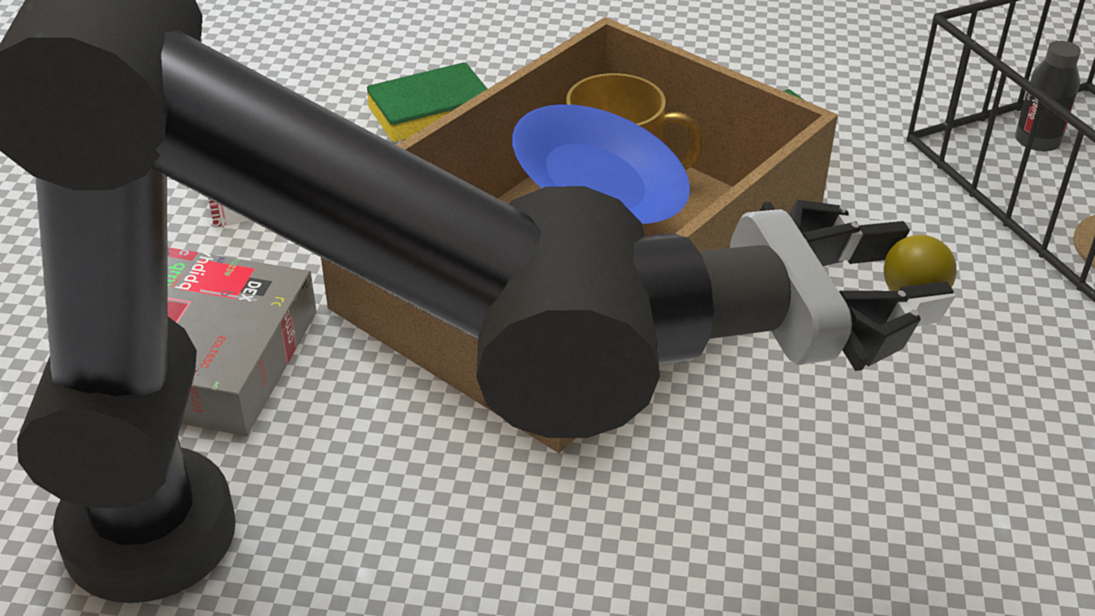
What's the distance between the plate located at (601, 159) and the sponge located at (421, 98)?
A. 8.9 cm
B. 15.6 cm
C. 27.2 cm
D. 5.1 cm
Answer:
C
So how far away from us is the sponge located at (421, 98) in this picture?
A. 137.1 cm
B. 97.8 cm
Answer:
A
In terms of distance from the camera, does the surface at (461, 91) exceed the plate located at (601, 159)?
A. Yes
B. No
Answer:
A
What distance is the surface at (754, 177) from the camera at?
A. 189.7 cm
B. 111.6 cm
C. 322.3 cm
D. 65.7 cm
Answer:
B
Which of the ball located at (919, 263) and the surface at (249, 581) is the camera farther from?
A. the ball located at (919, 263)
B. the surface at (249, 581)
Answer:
B
